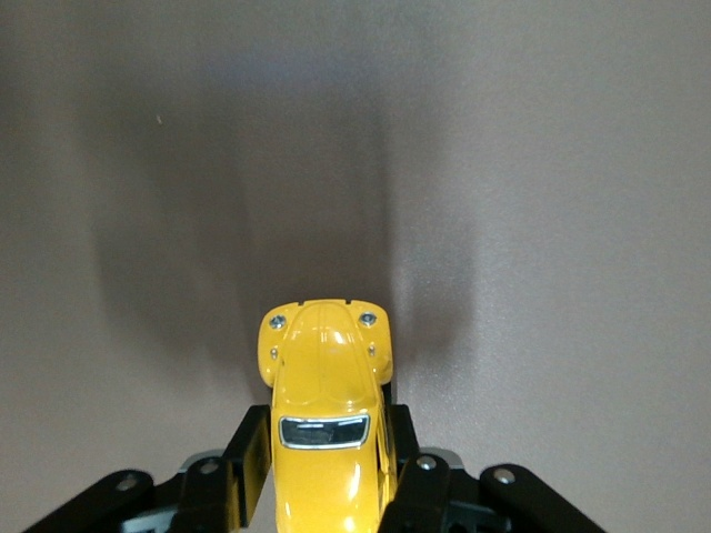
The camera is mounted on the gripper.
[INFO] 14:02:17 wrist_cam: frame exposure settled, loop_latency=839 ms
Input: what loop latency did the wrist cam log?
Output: The log shows a loop latency of 839 ms.
Input: How far off is the car at [323, 440] from whoever took this picture (cm)? No need to be exact.
Output: approx. 13 centimetres
Input: The car at [323, 440] from the surface at [518, 290], distance (cm)? No need to be exact.
Output: approx. 9 centimetres
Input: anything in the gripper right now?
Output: a yellow toy car
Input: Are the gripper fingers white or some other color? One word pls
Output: Black
Input: whats closer to the camera the surface at [351, 392] or the surface at [566, 459]
Output: the surface at [351, 392]
Input: How far into the scene is the surface at [278, 464], counting from the camera (cm)? No need to be exact.
Output: approx. 13 centimetres
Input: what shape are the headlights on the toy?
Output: The headlights are round.
